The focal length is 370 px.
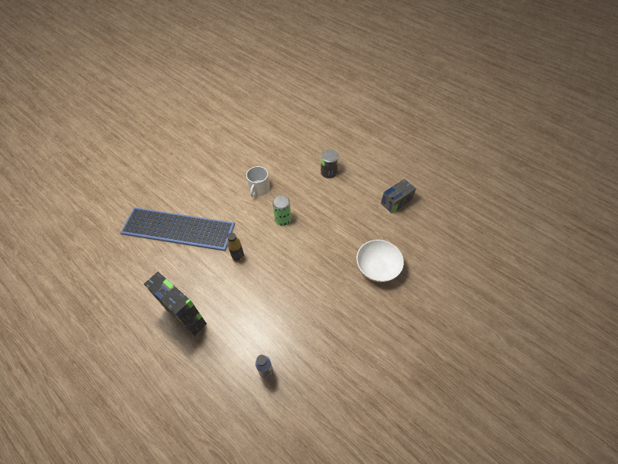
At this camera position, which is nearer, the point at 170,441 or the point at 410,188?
the point at 170,441

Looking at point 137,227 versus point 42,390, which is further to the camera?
point 137,227

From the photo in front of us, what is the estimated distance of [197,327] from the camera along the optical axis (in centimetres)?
124.5

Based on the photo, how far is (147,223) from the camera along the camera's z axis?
149.9cm

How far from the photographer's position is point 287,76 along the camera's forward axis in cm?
204.8

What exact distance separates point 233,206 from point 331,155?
0.463 m

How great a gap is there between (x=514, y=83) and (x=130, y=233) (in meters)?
2.064

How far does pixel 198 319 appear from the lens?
48.07 inches

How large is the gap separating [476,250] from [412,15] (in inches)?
68.86

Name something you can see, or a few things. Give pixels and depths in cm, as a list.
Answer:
- bowl (379, 261): 141.9 cm
- can (329, 164): 156.8 cm
- box (175, 303): 110.6 cm

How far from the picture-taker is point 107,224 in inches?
59.68

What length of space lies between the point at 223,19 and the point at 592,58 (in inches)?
87.26

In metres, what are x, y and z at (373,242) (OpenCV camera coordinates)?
(0.244, 0.040, 1.411)

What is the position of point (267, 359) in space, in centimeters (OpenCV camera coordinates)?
(-12.4, 38.3, 112.1)

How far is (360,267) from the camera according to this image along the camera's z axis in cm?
137.2

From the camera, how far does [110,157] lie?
1720 mm

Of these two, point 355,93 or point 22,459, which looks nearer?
point 22,459

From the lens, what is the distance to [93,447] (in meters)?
1.089
